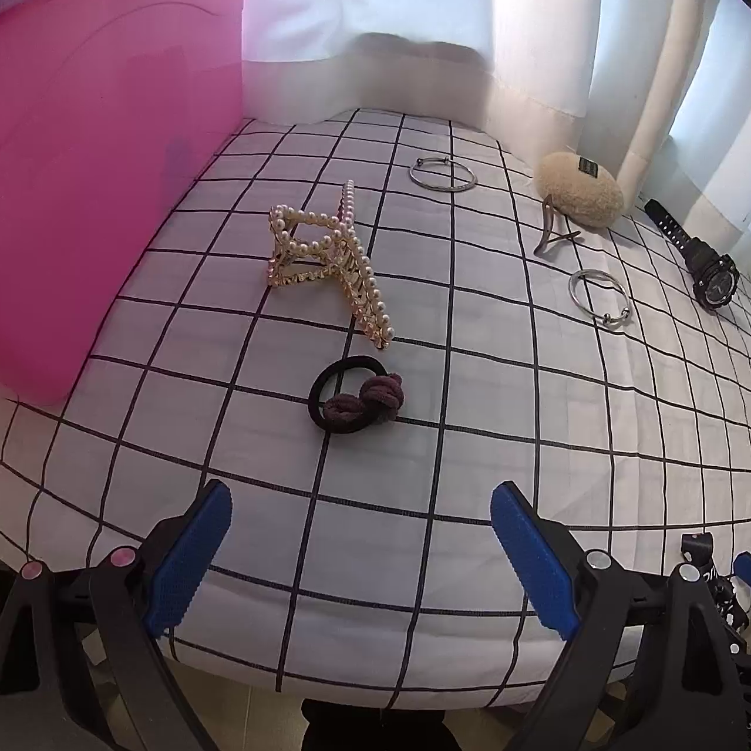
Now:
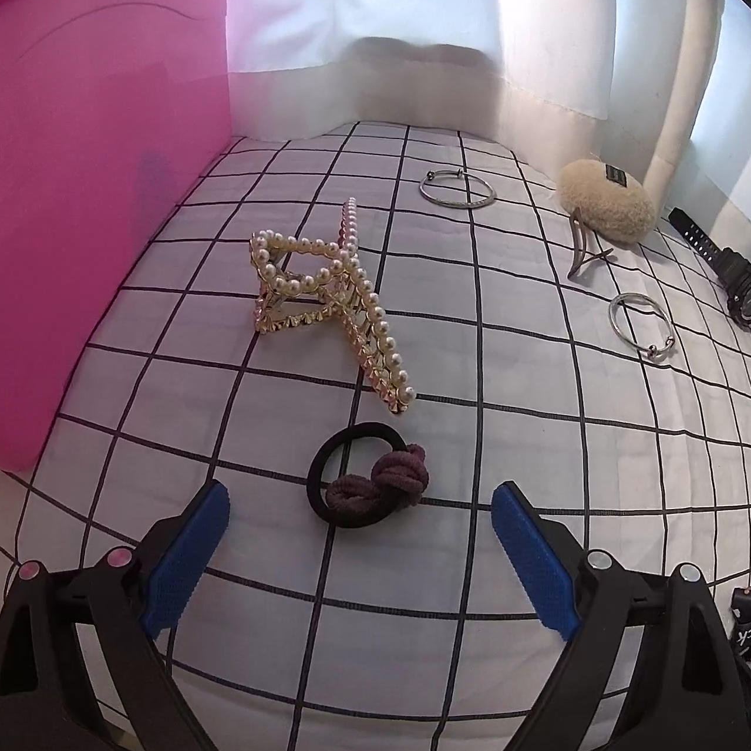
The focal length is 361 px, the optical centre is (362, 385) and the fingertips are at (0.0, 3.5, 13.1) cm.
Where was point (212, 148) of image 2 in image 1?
[226, 130]
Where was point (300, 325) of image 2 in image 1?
[305, 281]
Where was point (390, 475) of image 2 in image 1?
[374, 391]
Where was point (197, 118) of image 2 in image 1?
[214, 103]
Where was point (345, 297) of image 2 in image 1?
[342, 260]
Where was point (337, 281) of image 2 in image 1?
[336, 247]
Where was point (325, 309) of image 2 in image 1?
[326, 269]
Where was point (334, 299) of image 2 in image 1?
[333, 262]
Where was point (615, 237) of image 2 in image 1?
[584, 221]
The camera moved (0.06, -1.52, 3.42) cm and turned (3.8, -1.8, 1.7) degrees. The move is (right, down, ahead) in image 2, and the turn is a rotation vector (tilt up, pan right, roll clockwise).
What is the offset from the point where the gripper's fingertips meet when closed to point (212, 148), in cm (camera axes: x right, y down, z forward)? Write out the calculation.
Match in image 1: (226, 130)
Lens distortion: too large to triangulate
Estimated depth: about 21.4 cm
Right of the camera: about -11.4 cm
Down from the camera: about -18.1 cm
From the fingertips = (right, down, depth) - fingertips = (-11.4, -18.1, 21.4) - (0.0, 3.5, 13.1) = (-11.4, -21.6, 8.3) cm
Would closing now pinch that exact spot? no
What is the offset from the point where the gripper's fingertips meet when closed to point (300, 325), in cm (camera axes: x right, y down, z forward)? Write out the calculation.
Match in image 1: (305, 281)
Lens distortion: too large to triangulate
Estimated depth: about 14.9 cm
Right of the camera = (x - centre x) * depth / focal length = (300 - 362) * 14.9 / 361 = -2.6 cm
Down from the camera = (y - centre y) * depth / focal length = (325 - 385) * 14.9 / 361 = -2.5 cm
From the fingertips = (right, down, depth) - fingertips = (-2.6, -2.5, 14.9) - (0.0, 3.5, 13.1) = (-2.6, -6.0, 1.8) cm
Would closing now pinch that exact spot? no
